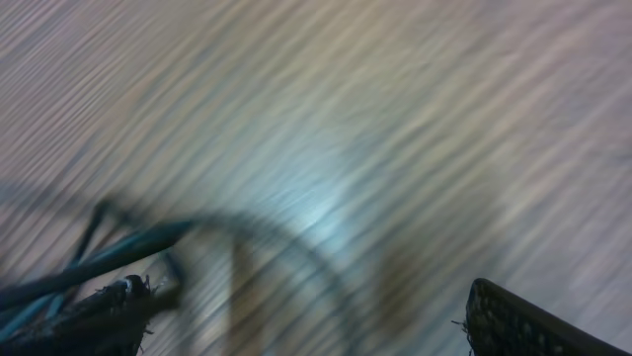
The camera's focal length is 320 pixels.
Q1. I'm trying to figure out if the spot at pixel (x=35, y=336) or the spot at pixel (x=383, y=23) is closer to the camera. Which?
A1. The spot at pixel (x=35, y=336)

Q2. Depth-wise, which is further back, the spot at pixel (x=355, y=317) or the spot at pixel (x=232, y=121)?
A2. The spot at pixel (x=232, y=121)

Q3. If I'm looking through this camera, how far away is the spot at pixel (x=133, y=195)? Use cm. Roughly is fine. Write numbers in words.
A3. Seventeen centimetres

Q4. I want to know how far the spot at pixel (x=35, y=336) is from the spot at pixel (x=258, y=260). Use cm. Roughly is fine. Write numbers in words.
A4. Ten centimetres

